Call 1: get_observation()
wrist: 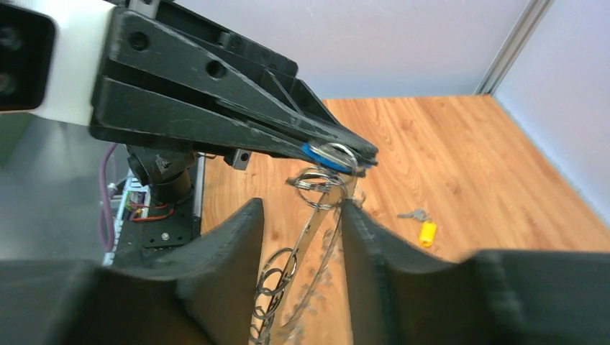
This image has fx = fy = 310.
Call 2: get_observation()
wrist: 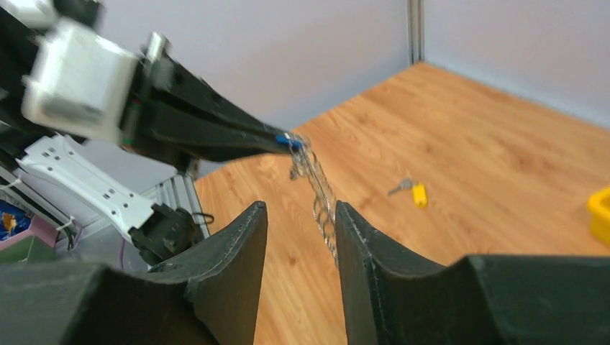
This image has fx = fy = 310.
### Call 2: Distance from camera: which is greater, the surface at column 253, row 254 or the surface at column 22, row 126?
the surface at column 22, row 126

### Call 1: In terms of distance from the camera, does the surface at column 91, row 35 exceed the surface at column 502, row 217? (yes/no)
no

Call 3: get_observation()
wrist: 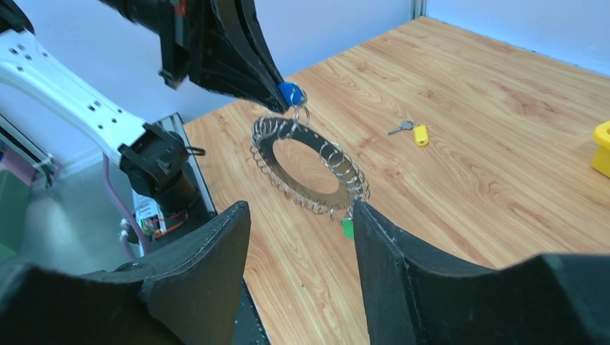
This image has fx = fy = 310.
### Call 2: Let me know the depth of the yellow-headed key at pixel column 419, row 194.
roughly 54.1 centimetres

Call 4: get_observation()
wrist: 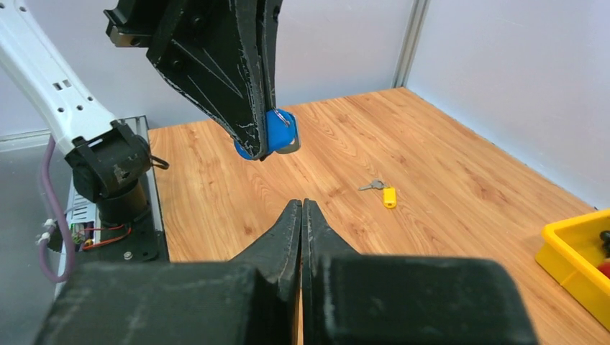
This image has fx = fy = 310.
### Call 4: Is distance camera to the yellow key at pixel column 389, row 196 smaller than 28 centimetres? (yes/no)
no

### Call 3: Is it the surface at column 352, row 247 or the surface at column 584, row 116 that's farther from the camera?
the surface at column 584, row 116

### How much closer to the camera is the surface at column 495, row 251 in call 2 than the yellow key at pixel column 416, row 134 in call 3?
8.9 centimetres

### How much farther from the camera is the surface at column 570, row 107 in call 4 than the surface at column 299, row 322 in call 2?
13.2 centimetres

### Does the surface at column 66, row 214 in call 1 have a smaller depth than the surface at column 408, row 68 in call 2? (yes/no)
yes

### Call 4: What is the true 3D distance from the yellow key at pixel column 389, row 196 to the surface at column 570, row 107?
roughly 39.3 centimetres

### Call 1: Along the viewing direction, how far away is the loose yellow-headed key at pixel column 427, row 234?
roughly 50.2 centimetres

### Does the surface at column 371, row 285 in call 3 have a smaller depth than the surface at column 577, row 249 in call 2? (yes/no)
yes

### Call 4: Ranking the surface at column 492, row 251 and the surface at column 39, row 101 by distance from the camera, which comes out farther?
the surface at column 492, row 251

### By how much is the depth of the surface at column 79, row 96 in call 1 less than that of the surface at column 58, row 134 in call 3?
51.8 centimetres

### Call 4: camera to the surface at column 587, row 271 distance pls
roughly 37.8 centimetres

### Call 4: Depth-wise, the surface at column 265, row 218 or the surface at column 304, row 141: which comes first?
the surface at column 265, row 218

